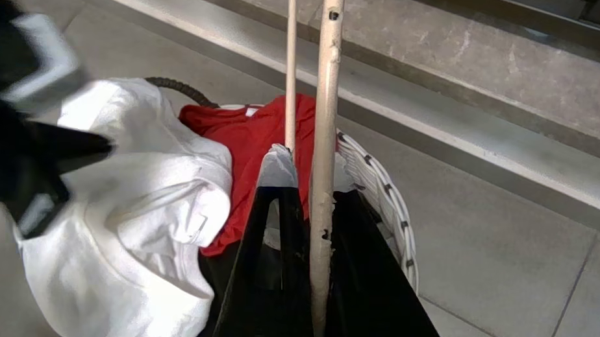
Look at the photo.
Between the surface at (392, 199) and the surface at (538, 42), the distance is 287 mm.
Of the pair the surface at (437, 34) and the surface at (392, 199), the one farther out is the surface at (437, 34).
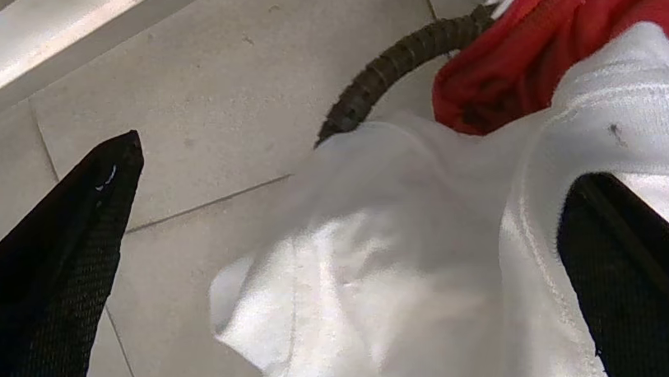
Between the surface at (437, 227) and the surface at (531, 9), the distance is 105 mm.
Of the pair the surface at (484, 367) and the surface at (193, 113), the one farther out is the surface at (193, 113).
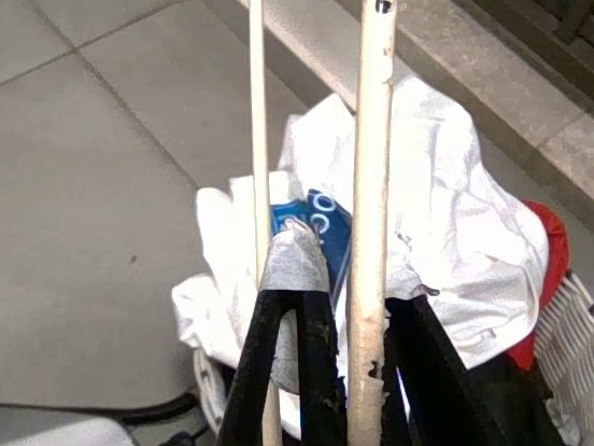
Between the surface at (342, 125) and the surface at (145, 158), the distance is 557 mm.
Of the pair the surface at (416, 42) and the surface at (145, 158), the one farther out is the surface at (145, 158).
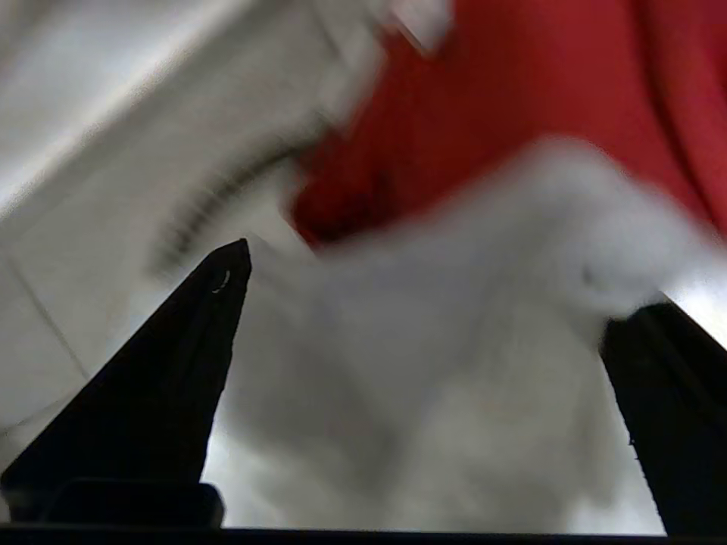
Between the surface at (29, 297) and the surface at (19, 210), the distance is 160 mm.
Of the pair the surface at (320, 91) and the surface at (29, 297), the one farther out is the surface at (29, 297).
